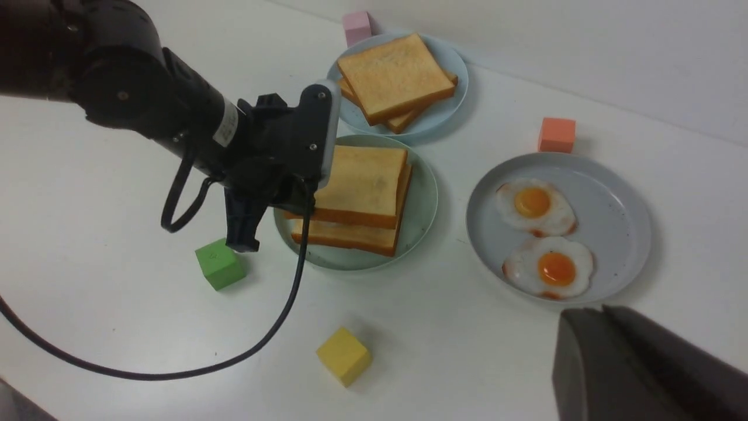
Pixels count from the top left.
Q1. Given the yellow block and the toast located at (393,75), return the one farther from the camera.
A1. The toast

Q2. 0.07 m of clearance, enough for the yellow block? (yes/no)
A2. Yes

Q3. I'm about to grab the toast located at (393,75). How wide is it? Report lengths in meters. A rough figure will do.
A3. 0.12 m

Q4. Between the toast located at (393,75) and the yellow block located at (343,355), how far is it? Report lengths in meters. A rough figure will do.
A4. 0.37 m

